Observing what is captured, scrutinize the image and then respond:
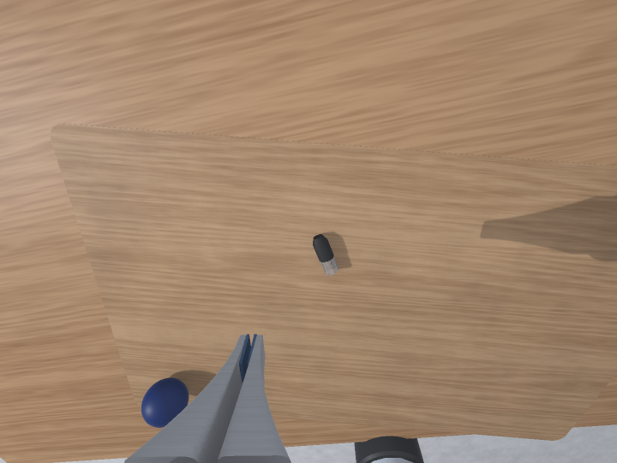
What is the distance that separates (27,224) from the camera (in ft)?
0.826

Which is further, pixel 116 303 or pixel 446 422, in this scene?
pixel 446 422

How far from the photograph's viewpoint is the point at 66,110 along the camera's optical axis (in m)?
0.208

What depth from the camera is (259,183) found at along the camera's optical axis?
226 mm

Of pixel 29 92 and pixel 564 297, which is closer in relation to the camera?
pixel 29 92

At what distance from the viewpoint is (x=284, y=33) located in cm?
18.2

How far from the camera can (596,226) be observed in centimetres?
23.1

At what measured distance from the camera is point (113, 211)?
0.796ft

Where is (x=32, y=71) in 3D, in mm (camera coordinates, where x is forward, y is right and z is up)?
(198, -195, 113)

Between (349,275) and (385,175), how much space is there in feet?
0.321

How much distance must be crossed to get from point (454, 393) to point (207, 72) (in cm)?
40.7

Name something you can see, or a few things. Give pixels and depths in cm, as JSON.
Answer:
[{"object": "plug", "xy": [325, 254], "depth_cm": 23.8}, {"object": "ball", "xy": [164, 401], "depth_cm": 29.8}]

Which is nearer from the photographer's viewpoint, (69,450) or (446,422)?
(446,422)

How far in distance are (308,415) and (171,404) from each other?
16.5cm

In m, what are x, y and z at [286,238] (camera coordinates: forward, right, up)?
(0.247, -0.019, -0.006)

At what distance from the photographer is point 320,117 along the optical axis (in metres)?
0.203

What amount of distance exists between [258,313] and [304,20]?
0.249 m

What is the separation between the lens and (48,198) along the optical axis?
0.240 metres
